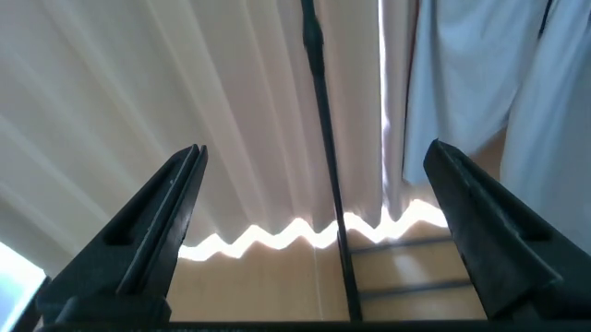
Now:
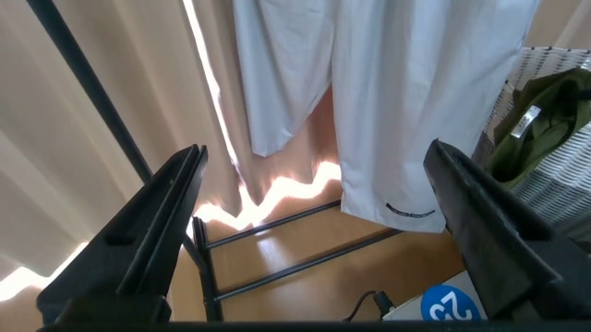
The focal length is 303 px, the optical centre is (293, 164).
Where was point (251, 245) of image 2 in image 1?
[388, 258]
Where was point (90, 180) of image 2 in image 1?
[276, 185]
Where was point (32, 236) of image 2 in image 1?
[227, 221]
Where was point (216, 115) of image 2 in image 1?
[381, 145]
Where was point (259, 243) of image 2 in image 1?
[396, 258]
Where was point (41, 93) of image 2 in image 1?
[268, 123]
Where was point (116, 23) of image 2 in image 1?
[326, 77]
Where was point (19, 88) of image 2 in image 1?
[259, 120]
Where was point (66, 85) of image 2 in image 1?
[284, 118]
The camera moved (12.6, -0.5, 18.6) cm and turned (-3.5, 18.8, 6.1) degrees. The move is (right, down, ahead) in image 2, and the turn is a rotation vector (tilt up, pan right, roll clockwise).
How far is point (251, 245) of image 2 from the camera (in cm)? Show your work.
Same point in image 1: (388, 258)
Lens distortion: small
Corrected for the turn = (388, 258) rotated by (3.5, -18.8, -6.1) degrees = (293, 229)
Shift in x = 293 - 251 = 42 px
Pixels from centre = 293 - 293 = 0 px
Depth = (focal length * move right - pixels from centre * move ahead) / shift = (303 * 12.6 - 0 * 18.6) / 42 = (3817.8 - 0) / 42 = 3817.8 / 42 = 90.9 cm
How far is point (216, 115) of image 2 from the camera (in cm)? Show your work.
Same point in image 1: (381, 145)
Lens distortion: small
Corrected for the turn = (381, 145) rotated by (3.5, -18.8, -6.1) degrees = (276, 124)
Shift in x = 276 - 216 = 60 px
Pixels from centre = 276 - 293 = -17 px
Depth = (focal length * move right - pixels from centre * move ahead) / shift = (303 * 12.6 - (-17) * 18.6) / 60 = (3817.8 - (-316.2)) / 60 = 4134 / 60 = 68.9 cm
